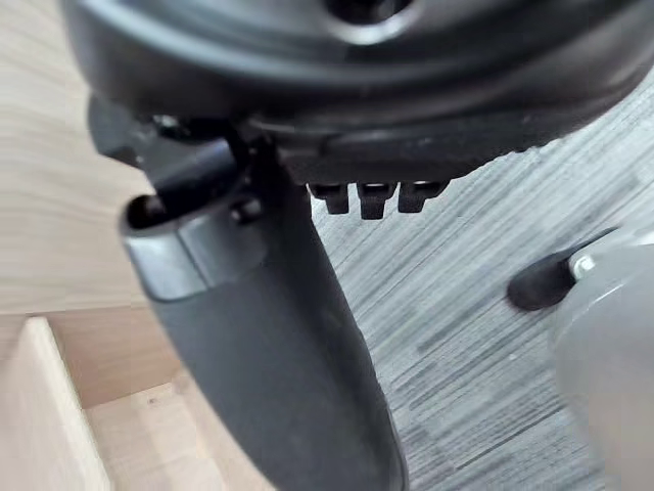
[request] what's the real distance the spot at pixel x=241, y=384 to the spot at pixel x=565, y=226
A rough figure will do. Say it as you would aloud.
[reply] sixty centimetres
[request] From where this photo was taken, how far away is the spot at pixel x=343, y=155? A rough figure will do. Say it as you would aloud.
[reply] six centimetres
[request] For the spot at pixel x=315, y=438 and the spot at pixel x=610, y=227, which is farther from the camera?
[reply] the spot at pixel x=610, y=227
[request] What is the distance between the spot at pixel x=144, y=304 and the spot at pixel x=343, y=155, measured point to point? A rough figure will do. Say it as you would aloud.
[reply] fifty-three centimetres
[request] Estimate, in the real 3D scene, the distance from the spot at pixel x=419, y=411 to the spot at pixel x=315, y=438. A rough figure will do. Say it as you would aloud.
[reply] sixty-one centimetres
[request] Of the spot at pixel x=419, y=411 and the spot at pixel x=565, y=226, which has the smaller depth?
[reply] the spot at pixel x=565, y=226
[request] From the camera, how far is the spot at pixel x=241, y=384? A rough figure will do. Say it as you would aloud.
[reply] six centimetres
